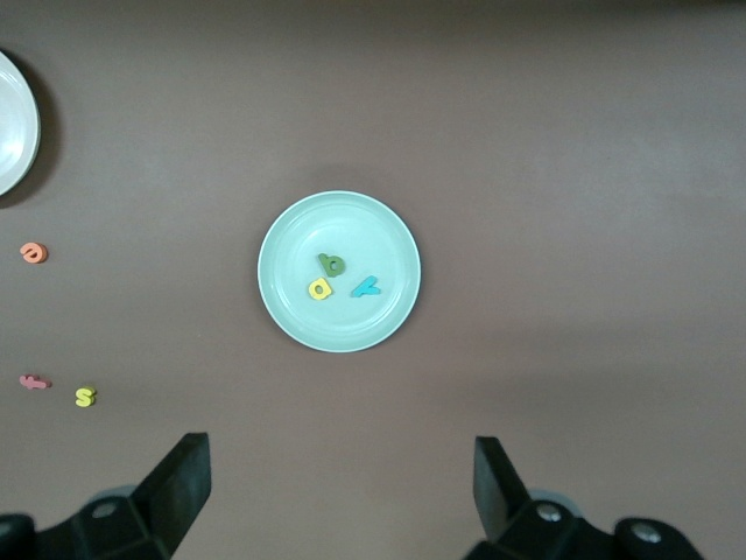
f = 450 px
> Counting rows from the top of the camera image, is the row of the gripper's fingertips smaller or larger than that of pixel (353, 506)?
The row number is smaller for the gripper's fingertips.
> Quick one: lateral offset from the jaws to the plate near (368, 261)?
Best guess: 0.6 cm right.
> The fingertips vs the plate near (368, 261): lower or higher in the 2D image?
The fingertips are lower in the 2D image.
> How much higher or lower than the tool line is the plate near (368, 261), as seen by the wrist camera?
Approximately 3.7 cm up.
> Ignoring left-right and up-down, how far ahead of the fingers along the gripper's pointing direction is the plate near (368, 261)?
Still 41.4 cm.
